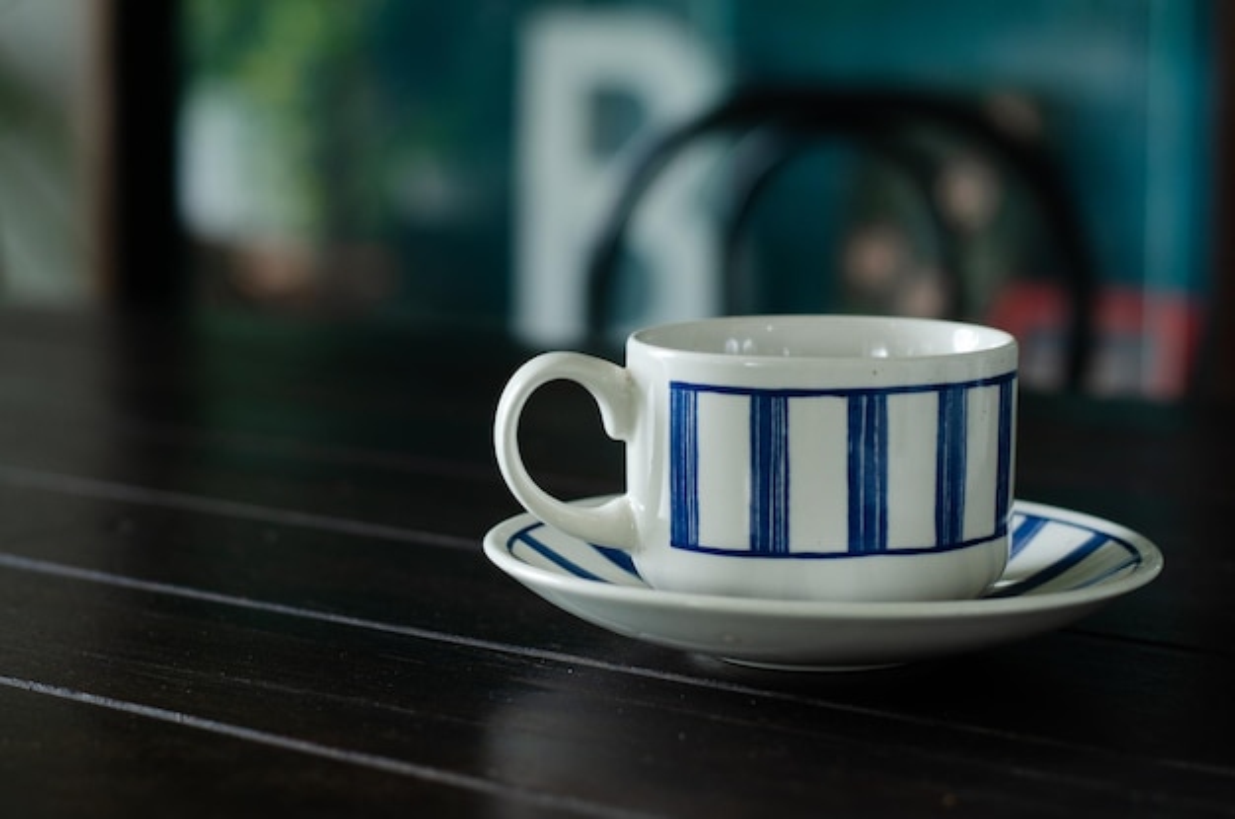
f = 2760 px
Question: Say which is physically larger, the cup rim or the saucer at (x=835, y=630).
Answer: the saucer

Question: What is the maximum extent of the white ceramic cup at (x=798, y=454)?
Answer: 4.2 inches

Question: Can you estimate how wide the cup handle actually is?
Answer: 1.2 inches

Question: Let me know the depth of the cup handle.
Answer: 23.5 inches

